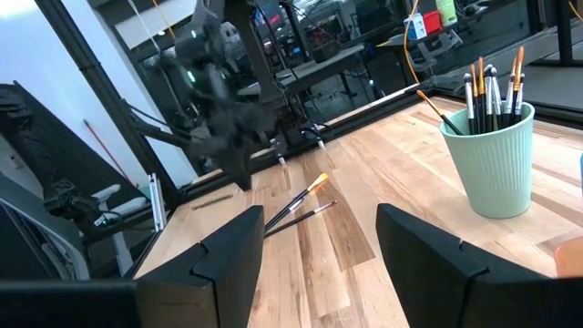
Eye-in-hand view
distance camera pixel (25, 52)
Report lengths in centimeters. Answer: approximately 244.6 cm
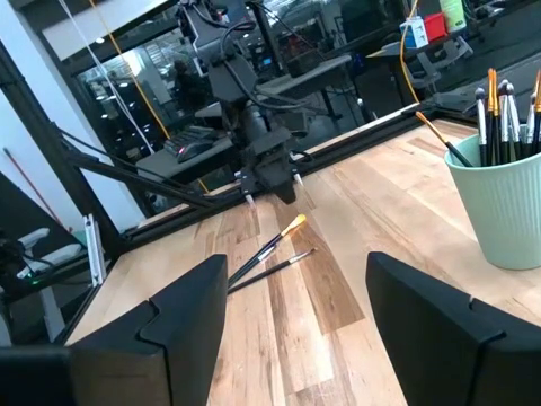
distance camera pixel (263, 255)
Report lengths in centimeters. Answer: approximately 52.5 cm
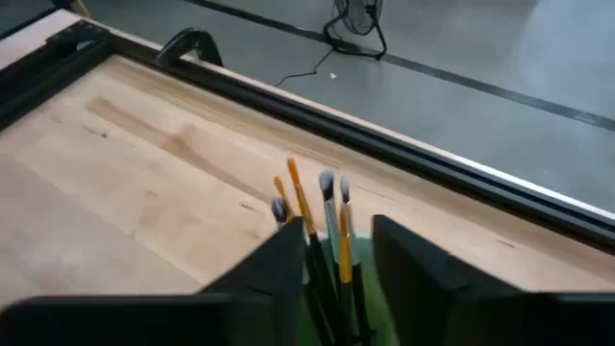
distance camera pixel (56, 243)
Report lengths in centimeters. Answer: approximately 28.2 cm
